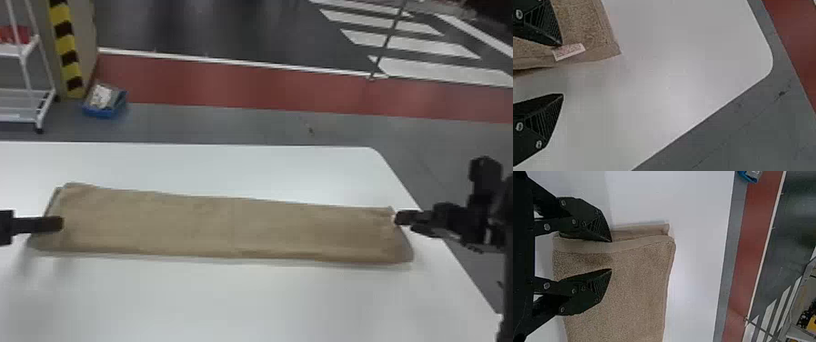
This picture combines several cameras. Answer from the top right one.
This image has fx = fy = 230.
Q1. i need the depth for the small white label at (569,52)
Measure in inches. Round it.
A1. 8 inches

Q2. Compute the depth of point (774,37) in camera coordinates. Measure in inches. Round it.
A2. 75 inches

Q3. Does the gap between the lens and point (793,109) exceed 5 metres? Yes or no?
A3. no

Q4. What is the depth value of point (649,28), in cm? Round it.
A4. 28 centimetres

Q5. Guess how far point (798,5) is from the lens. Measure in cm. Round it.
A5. 221 centimetres

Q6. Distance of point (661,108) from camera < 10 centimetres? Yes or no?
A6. no

